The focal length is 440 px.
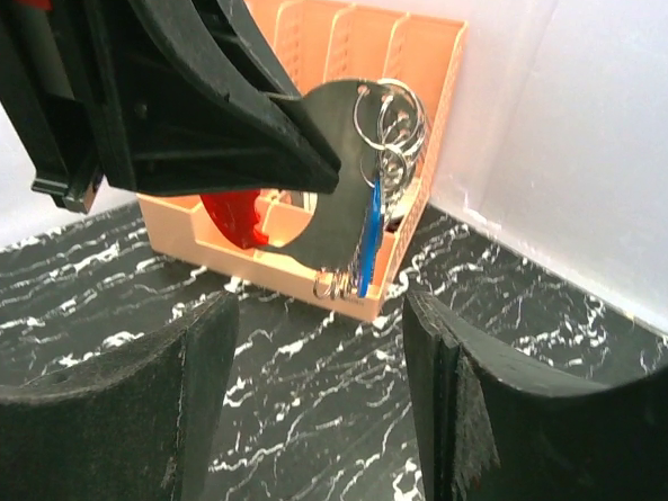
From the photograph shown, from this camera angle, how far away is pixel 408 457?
0.406m

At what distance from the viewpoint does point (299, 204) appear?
564mm

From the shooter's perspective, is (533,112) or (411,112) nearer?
(411,112)

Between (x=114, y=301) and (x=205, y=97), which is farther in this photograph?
(x=114, y=301)

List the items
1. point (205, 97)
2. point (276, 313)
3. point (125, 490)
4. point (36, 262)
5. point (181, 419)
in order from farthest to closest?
point (36, 262)
point (276, 313)
point (205, 97)
point (181, 419)
point (125, 490)

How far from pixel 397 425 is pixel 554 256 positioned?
364 millimetres

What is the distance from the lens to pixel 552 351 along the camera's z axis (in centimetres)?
50.9

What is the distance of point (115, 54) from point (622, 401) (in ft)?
0.413

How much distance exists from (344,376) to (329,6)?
512 mm

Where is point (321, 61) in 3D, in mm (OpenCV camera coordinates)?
(-19, -293, 682)

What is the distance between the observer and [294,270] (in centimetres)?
53.4

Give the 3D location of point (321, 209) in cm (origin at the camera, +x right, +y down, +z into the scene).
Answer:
(-0.6, -1.8, 20.2)

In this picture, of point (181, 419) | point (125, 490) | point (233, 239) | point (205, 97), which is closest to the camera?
point (125, 490)

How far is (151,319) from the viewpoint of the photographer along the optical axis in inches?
20.45

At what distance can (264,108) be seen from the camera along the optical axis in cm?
14.7

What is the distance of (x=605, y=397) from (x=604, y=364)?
54.7 cm

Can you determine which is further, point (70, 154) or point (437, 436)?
point (70, 154)

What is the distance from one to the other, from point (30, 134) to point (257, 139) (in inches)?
2.60

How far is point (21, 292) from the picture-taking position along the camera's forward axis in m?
0.543

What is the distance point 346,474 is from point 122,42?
1.256 feet

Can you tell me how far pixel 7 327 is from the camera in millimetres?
501

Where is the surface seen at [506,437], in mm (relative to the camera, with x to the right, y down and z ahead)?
(26, 28, 66)

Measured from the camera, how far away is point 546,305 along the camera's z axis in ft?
1.858
